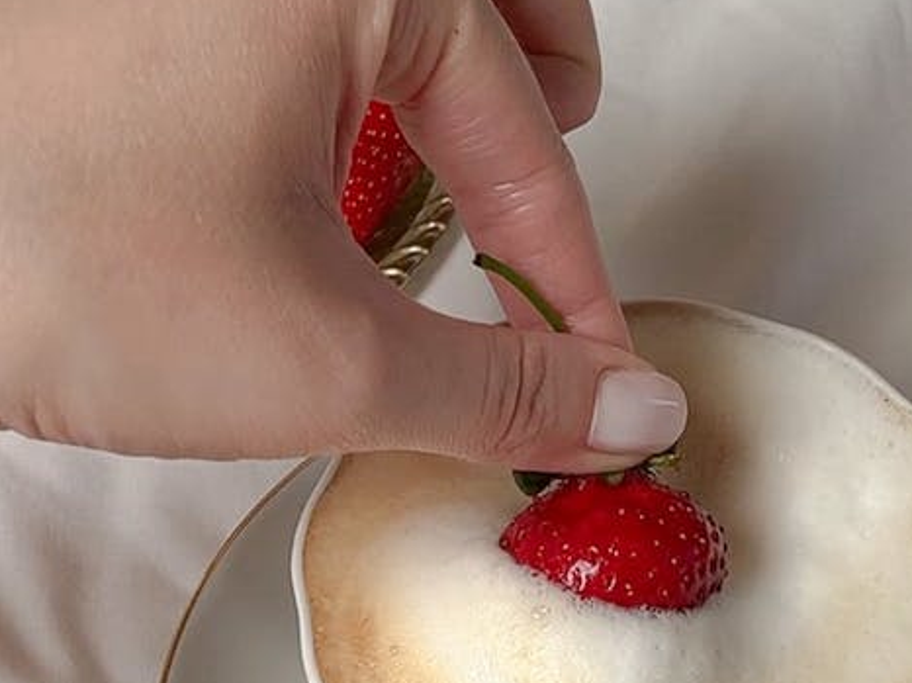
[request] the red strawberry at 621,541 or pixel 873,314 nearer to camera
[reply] The red strawberry at 621,541 is in front.
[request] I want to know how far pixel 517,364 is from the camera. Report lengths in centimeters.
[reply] Estimated at 49 centimeters.
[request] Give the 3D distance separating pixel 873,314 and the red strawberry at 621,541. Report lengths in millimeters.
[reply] About 147 millimeters, straight-line.
